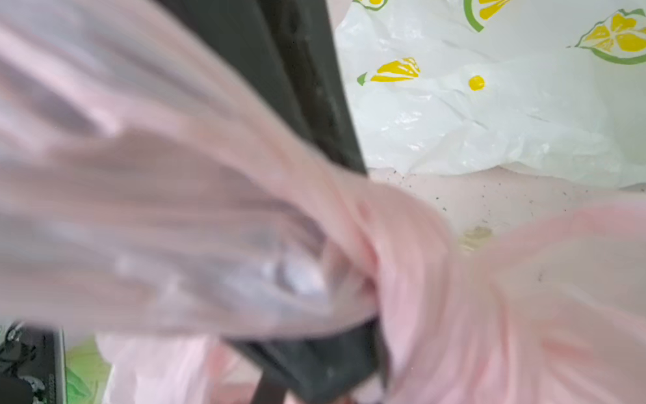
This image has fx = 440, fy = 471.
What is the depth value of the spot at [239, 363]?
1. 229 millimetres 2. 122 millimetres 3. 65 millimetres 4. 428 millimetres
2.
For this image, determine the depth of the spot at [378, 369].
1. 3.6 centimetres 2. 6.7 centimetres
2.
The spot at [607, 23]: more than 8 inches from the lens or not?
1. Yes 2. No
1.
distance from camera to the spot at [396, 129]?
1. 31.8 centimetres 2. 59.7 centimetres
1.
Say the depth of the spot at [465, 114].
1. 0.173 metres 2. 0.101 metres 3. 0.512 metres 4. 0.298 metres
4.
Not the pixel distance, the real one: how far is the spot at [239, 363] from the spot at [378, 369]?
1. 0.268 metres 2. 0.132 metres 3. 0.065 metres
3.
